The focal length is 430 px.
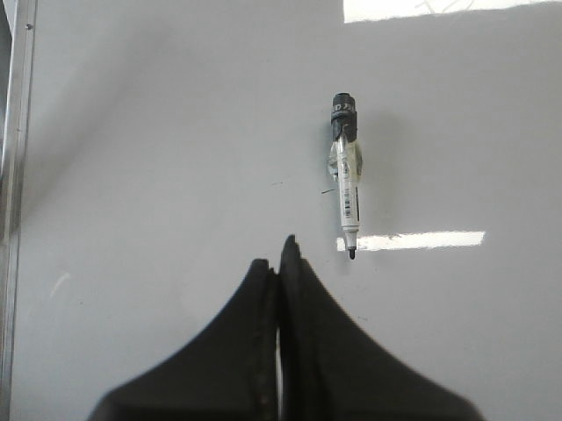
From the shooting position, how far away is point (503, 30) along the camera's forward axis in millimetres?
394

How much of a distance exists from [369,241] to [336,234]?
28 millimetres

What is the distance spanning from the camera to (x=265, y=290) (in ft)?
0.346

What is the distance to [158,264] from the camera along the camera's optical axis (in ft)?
1.209

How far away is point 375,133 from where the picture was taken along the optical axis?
0.381 m

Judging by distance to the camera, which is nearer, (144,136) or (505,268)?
(505,268)

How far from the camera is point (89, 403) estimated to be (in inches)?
13.73

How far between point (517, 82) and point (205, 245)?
30.8cm

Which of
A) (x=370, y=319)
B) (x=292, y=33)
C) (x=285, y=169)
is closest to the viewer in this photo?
(x=370, y=319)

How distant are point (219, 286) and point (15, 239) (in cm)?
18.6

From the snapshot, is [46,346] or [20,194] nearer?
[46,346]

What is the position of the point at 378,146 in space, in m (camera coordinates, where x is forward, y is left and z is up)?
(0.379, -0.085, 0.040)

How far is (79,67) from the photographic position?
413mm

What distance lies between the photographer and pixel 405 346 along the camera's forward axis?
341mm

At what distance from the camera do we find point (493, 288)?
346 mm

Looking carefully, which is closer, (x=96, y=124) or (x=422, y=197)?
(x=422, y=197)

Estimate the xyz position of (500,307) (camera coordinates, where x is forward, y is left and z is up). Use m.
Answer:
(0.343, -0.172, -0.092)

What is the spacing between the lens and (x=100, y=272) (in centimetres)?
37.0

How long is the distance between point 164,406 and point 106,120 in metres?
0.388

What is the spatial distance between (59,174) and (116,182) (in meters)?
0.054

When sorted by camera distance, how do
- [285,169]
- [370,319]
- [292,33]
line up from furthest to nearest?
1. [292,33]
2. [285,169]
3. [370,319]

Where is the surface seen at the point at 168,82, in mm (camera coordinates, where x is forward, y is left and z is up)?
(405, 106, 102)

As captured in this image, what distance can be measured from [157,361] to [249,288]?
285mm
